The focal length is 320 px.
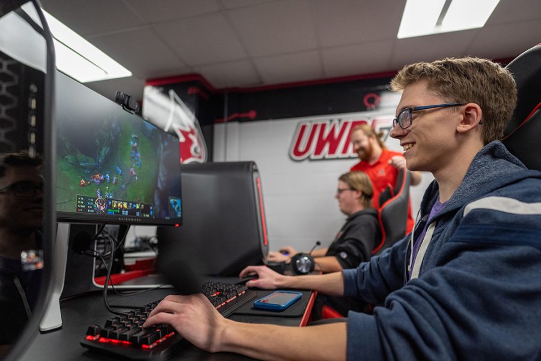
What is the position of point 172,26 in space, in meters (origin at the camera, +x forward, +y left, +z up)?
(2.67, 0.83, 1.30)

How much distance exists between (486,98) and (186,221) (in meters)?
1.03

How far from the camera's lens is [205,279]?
3.16ft

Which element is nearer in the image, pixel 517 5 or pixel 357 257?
pixel 357 257

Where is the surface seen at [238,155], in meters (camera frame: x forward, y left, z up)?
(3.77, 0.38, 0.30)

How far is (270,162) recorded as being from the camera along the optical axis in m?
3.70

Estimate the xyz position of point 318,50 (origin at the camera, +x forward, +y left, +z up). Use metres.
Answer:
(3.02, -0.46, 1.24)

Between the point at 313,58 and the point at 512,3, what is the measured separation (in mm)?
1612

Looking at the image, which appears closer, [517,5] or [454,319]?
[454,319]

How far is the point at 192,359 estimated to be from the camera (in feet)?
1.55

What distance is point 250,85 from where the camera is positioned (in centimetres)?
374

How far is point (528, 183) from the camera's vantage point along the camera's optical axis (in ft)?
1.78

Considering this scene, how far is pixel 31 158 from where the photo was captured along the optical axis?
0.36 metres

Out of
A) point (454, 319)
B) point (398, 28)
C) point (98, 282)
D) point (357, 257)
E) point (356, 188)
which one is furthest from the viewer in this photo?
point (398, 28)

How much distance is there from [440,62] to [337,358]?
775 millimetres

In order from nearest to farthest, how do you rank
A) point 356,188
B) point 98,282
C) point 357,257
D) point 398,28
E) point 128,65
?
point 98,282, point 357,257, point 356,188, point 398,28, point 128,65

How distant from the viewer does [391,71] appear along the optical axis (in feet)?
11.2

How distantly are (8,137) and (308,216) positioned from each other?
3.26 metres

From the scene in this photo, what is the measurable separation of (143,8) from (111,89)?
6.35 feet

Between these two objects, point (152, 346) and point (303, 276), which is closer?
point (152, 346)

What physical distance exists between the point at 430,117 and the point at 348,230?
3.46 feet

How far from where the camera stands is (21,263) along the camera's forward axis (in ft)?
1.27

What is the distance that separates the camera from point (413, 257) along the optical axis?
82 cm
